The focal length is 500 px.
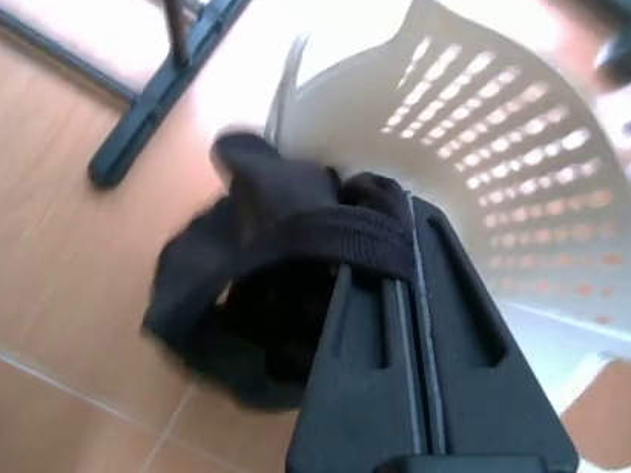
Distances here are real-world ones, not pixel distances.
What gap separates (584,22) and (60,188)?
832 mm

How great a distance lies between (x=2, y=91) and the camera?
2.070ft

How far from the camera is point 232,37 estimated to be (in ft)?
2.246

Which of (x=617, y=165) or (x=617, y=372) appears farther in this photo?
(x=617, y=372)

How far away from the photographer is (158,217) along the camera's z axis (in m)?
0.662

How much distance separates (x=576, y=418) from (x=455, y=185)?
0.450 m

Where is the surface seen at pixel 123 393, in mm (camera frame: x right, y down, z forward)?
(-239, 197, 651)

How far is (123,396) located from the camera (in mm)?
651

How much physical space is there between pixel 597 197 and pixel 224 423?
1.764 ft

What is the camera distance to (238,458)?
2.213 ft

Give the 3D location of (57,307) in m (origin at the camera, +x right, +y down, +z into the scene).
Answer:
(-0.312, 0.087, 0.639)

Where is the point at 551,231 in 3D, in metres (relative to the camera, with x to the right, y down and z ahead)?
(0.282, -0.007, 0.573)

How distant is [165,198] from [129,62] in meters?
0.179

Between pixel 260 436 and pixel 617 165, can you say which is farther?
pixel 260 436

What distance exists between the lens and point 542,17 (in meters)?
0.775

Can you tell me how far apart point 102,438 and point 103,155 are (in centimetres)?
35.0

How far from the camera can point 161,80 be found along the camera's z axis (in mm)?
658

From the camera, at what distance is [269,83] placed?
27.30 inches

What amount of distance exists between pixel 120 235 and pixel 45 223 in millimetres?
86

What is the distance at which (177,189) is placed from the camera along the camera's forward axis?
66.7 cm
